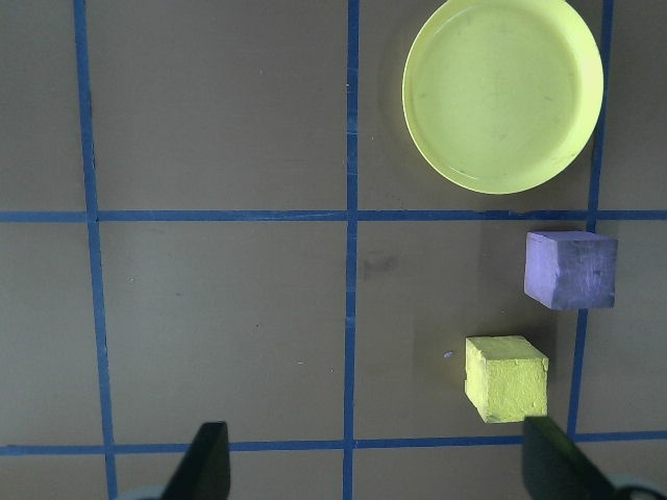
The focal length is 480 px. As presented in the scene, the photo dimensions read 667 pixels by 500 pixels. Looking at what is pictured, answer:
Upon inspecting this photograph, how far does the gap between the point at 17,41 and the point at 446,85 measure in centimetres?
38.7

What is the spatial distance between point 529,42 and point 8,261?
1.740 ft

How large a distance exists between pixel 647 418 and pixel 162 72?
1.993ft

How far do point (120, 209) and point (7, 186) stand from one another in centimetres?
10.3

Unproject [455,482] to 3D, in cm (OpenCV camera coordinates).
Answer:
(12.8, 25.2, 52.0)

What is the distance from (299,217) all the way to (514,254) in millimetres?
216

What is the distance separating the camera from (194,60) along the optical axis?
43.4 centimetres

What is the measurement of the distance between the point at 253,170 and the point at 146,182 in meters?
0.100

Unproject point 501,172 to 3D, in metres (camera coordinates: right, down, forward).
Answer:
(0.157, -0.074, 0.461)

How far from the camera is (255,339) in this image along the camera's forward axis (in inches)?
18.93

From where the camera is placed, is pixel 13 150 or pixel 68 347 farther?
pixel 68 347

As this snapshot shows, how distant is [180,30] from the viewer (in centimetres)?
42.9

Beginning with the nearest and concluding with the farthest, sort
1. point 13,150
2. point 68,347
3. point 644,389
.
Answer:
point 13,150
point 68,347
point 644,389

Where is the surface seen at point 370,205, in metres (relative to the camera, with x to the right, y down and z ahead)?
(0.032, -0.042, 0.464)

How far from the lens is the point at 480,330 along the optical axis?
492 millimetres

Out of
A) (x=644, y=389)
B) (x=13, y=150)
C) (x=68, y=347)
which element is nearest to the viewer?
(x=13, y=150)

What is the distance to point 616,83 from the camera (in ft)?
1.499

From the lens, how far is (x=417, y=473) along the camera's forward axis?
20.30 inches

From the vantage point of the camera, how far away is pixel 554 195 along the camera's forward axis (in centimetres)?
47.2

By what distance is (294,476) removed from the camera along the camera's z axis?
509 mm

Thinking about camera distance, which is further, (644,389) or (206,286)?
(644,389)

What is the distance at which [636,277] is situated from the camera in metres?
0.491

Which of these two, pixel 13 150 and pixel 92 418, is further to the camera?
pixel 92 418
